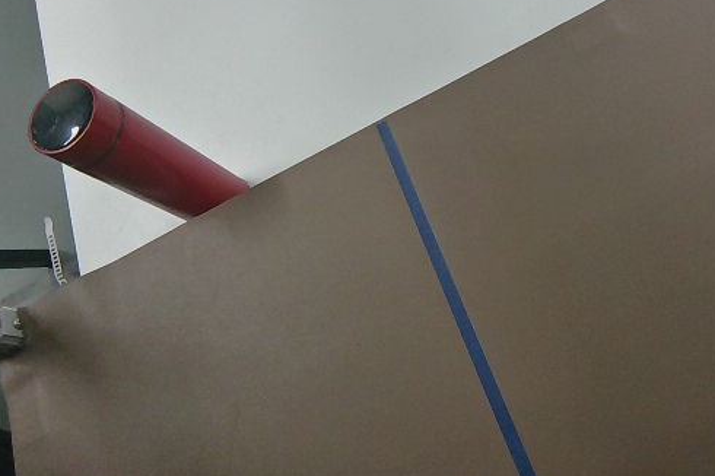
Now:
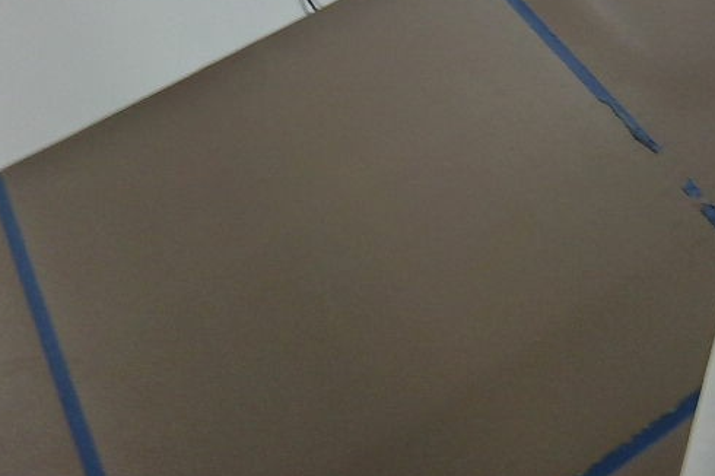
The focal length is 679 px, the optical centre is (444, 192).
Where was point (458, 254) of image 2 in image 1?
out of view
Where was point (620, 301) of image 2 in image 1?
out of view
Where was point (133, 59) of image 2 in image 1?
[459, 4]
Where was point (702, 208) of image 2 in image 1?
out of view
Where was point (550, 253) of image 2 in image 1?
out of view
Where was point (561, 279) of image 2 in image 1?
out of view
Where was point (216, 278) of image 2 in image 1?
[576, 230]
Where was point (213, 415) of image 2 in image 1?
[579, 352]
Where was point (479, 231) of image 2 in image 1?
out of view
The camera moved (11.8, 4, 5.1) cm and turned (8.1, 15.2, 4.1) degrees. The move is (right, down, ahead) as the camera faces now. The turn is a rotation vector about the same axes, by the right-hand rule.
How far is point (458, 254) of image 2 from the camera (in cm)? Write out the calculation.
In image 1: out of view, so can't triangulate
Depth by eye: about 44.6 cm
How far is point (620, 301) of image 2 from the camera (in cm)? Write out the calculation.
In image 1: out of view, so can't triangulate
Depth by eye: about 42.6 cm
